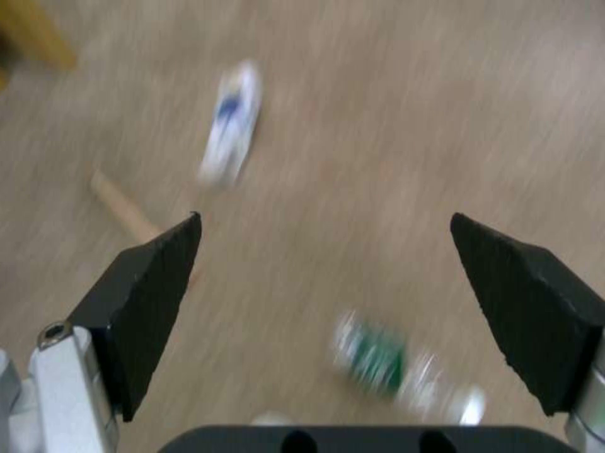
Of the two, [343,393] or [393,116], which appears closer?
[343,393]

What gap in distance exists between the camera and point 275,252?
0.467 metres

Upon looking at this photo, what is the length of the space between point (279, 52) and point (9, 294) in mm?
558

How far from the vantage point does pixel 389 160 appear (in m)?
0.505

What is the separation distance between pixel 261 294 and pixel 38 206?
0.419 meters

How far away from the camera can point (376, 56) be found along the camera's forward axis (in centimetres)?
59.0

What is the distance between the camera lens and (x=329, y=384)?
15.58 inches

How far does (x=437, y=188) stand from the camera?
48.0 cm

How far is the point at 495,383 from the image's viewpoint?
1.244 feet

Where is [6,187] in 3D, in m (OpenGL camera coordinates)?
(-0.531, 0.054, -0.541)

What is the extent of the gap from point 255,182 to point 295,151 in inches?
3.14

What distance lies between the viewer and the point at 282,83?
58.7 centimetres

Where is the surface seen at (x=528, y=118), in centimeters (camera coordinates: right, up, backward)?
(37.8, 13.8, -51.0)

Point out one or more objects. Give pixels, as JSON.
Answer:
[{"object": "bottle", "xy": [384, 366]}]

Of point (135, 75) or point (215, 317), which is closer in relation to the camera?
point (215, 317)

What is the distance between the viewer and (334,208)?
1.587 feet

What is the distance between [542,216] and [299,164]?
0.375m

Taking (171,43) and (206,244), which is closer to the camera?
(206,244)
